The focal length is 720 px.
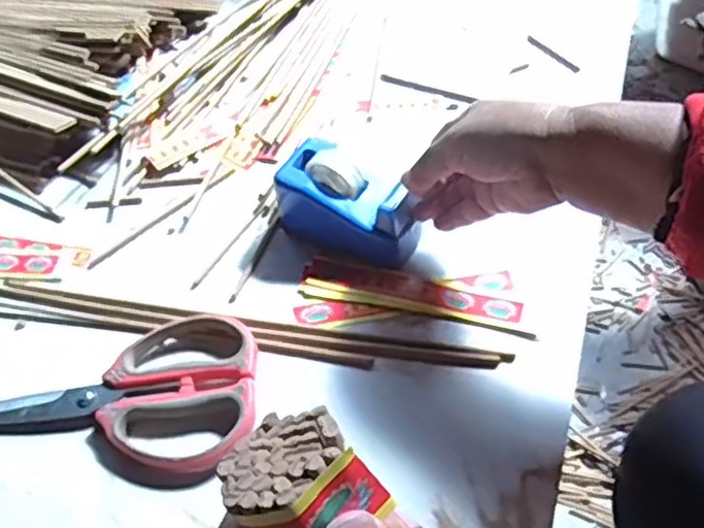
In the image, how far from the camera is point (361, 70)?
63.3cm

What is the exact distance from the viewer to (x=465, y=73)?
621 millimetres

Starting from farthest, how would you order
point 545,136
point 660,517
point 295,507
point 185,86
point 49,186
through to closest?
point 185,86, point 49,186, point 660,517, point 545,136, point 295,507

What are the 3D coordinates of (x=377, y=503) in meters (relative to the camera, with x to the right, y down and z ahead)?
(0.006, 0.059, 0.178)

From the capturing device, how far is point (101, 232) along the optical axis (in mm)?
543

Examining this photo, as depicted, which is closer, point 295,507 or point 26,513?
point 295,507

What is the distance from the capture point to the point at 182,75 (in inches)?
25.57

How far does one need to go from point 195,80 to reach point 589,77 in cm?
34.0

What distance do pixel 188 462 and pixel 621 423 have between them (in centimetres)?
61.4

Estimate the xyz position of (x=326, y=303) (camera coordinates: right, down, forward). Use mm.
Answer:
(-17, 26, 481)

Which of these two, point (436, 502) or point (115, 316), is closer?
point (436, 502)

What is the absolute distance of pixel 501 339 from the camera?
1.472 feet

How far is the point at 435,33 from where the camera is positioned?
2.128ft

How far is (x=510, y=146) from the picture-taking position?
1.248ft

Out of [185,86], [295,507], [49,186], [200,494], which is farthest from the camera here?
[185,86]

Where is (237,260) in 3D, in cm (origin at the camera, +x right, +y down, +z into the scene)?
(-8.1, -0.3, 51.2)

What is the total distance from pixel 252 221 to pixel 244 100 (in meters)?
0.142

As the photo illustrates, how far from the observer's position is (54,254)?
53.5 cm

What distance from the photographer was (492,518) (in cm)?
38.3

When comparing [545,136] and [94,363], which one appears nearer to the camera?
[545,136]

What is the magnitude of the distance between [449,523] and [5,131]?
18.14 inches

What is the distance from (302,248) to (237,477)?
343 millimetres

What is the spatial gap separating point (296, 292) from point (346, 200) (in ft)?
0.233
